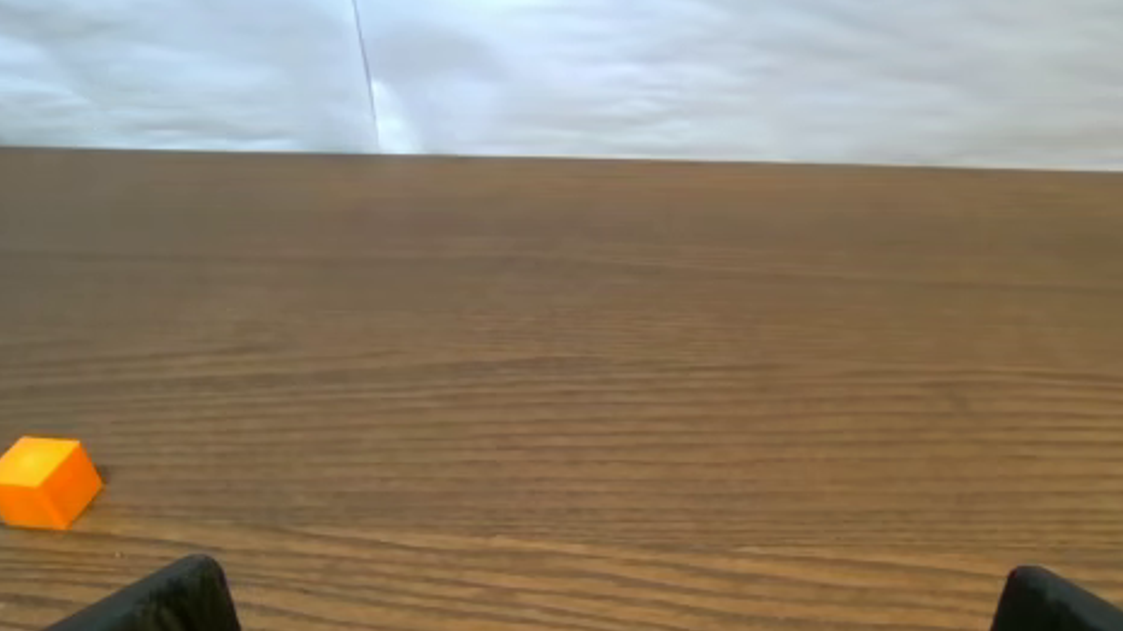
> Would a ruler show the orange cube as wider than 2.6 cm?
yes
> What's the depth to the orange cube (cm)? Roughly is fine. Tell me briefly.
Depth: 31 cm.
